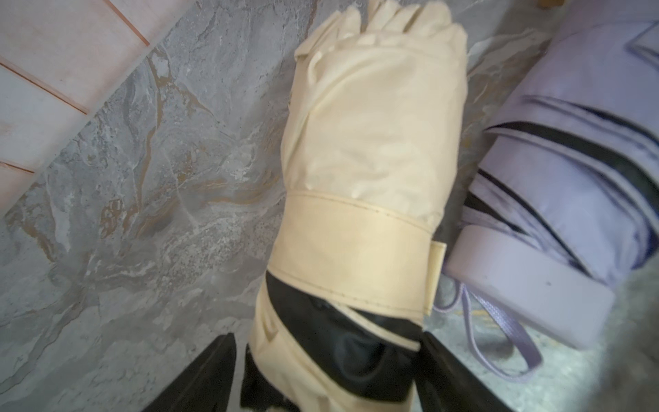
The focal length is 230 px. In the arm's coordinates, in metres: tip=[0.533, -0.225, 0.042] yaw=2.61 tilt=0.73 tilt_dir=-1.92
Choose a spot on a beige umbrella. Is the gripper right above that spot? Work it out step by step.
Beige umbrella: at (371, 143)
Going straight down, the gripper lands at: (323, 341)
Gap right in the image ≈ 0.021 m
Gap up in the image ≈ 0.063 m
Image right, in the arm's axes = (cos(yaw), sin(yaw)) = (cos(2.61), sin(2.61)) = (-0.862, 0.507)
Image up, in the arm's axes = (-sin(yaw), cos(yaw)) = (-0.507, -0.862)
Move = gap right × image right + gap up × image up = 0.021 × (-0.862, 0.507) + 0.063 × (-0.507, -0.862) = (-0.050, -0.044) m
Target = tip + move = (0.533, -0.225) + (-0.050, -0.044) = (0.483, -0.269) m
Length of the move = √((-0.050)² + (-0.044)²) = 0.067 m
Lined up (within 0.02 m)? 0.067 ≥ 0.02, so no
